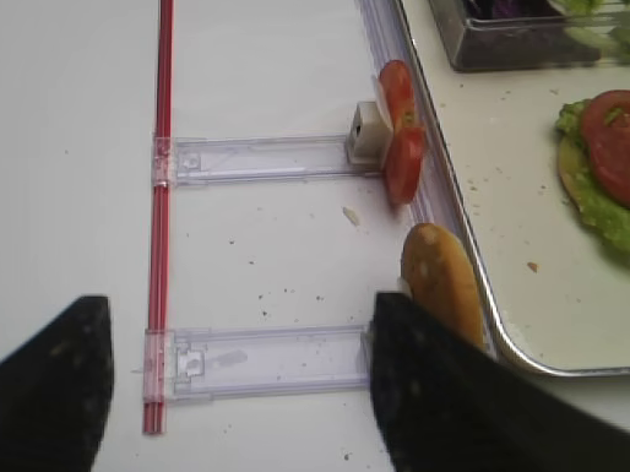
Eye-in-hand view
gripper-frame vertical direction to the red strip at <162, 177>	down
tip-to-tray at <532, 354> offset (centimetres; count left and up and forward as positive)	(-16.2, -13.2, +17.3)
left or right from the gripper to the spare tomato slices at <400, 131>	right
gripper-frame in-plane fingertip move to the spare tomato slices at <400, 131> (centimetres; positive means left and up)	(-9.7, -2.4)
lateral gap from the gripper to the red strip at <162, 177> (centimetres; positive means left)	+5.0
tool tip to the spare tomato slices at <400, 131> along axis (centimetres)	24.2
